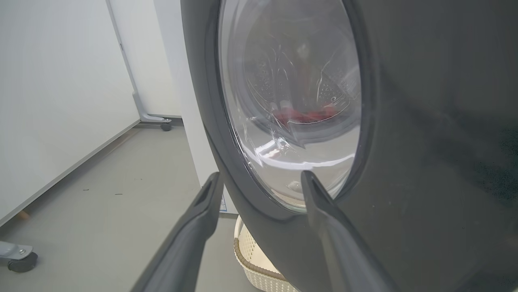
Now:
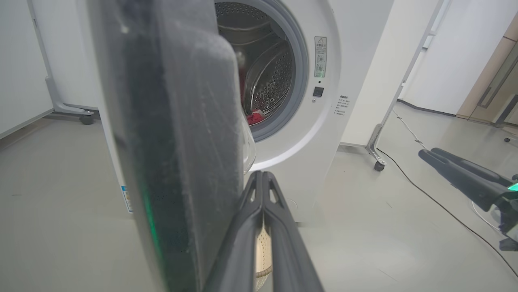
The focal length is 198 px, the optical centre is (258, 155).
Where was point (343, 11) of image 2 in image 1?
out of view
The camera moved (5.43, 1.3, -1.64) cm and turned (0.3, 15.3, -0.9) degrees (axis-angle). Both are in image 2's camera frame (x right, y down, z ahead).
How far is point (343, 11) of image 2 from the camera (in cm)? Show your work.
In image 1: out of view, so can't triangulate
Depth ≈ 35.6 cm
